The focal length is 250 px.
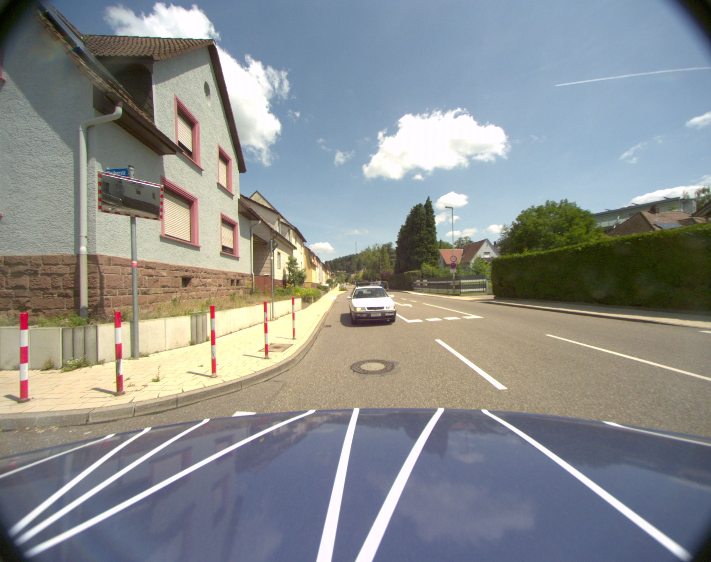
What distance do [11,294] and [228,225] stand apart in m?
7.33

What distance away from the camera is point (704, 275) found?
7.43m

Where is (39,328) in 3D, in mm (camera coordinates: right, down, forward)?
(-6321, 879, 4968)

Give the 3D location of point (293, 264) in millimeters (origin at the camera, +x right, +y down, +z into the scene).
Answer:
(-5571, -1663, 21933)

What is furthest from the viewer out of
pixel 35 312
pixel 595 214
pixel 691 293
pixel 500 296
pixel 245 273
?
pixel 595 214

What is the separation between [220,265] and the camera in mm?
10523

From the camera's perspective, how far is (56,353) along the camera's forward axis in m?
4.17

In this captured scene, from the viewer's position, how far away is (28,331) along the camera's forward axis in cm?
498

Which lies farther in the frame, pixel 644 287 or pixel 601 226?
pixel 601 226

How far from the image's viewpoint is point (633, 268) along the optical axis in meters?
8.96

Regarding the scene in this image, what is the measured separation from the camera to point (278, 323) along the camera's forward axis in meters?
10.0

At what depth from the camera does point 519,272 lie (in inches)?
569

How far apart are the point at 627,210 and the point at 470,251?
3108 centimetres

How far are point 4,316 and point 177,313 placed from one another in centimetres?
282

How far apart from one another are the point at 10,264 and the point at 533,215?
65531mm

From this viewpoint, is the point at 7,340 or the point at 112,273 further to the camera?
the point at 112,273

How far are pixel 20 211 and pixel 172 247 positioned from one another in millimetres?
2836

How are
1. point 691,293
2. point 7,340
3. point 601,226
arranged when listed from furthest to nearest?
1. point 601,226
2. point 691,293
3. point 7,340

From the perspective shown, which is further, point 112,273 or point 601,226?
point 601,226

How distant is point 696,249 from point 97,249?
15868 mm

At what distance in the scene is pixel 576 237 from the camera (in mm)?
44835

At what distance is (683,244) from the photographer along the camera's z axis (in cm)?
777

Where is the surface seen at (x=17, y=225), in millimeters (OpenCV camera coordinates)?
(-6822, -1172, 5019)
